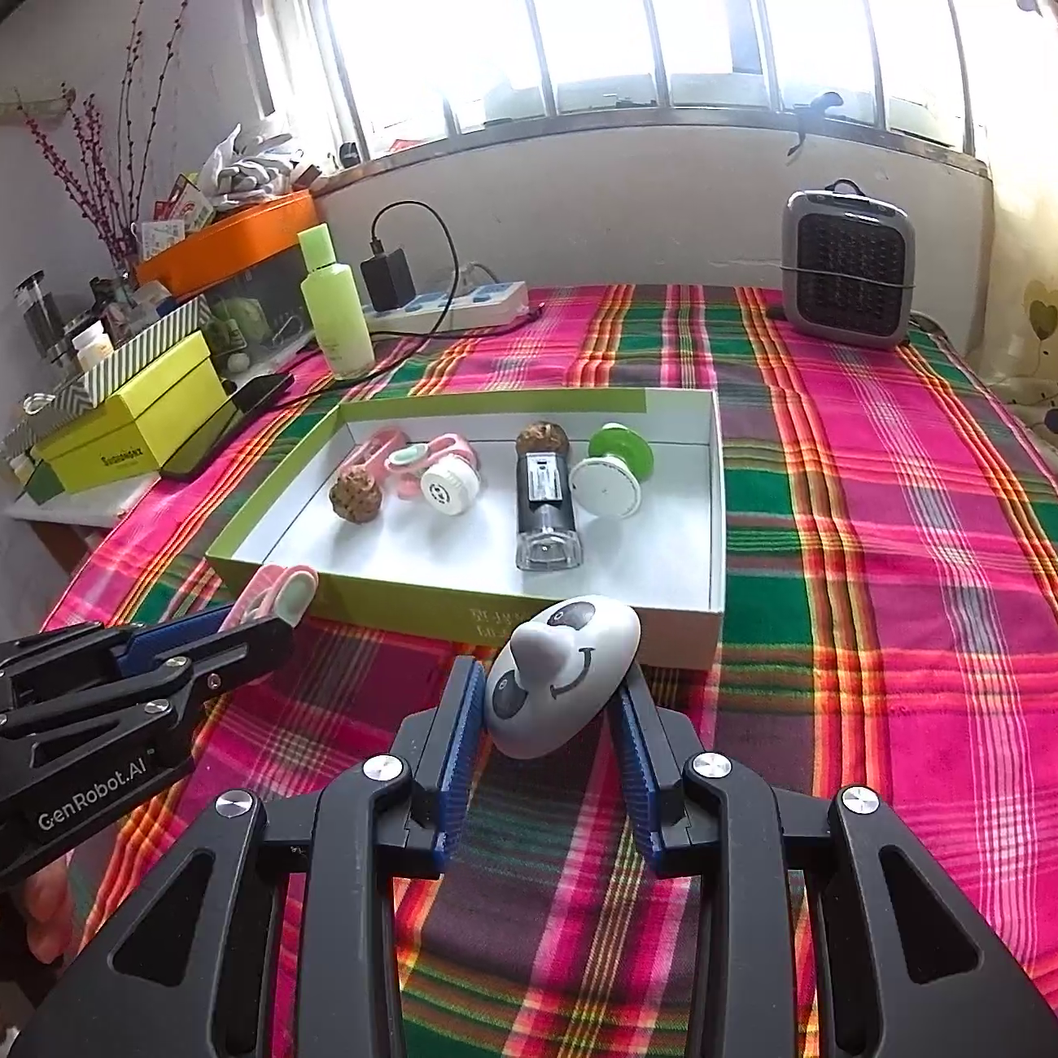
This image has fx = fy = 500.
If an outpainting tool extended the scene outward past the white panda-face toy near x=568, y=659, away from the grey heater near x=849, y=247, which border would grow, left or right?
left
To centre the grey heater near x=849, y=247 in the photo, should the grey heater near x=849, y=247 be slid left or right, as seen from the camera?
left
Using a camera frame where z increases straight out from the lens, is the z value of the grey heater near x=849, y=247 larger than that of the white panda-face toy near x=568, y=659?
yes
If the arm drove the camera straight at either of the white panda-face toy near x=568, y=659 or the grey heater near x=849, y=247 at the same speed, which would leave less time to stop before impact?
the white panda-face toy
